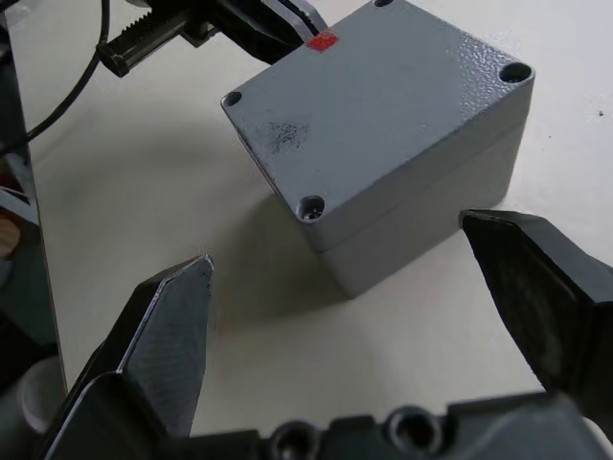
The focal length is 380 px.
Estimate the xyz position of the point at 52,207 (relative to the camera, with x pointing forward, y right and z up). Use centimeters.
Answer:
(25.7, -17.5, 1.5)

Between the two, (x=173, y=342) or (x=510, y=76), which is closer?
(x=173, y=342)

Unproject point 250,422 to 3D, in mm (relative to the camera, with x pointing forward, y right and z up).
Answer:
(148, -22, -76)

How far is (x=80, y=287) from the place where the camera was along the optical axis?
21.5cm

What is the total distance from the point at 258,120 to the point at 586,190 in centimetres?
13.4

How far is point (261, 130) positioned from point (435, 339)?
0.10 m

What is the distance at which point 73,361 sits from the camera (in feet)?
0.64

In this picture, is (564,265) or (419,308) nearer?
(564,265)

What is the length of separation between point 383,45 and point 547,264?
101 millimetres

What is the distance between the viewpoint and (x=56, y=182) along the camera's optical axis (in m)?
0.27

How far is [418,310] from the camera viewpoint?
0.495ft

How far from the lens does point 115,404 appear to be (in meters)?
0.06

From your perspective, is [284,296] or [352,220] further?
[284,296]

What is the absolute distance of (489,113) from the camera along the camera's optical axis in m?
0.11

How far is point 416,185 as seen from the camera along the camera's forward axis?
120 mm

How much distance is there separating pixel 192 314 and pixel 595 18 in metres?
0.25

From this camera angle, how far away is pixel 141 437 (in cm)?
6.7

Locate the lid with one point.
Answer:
(382, 106)
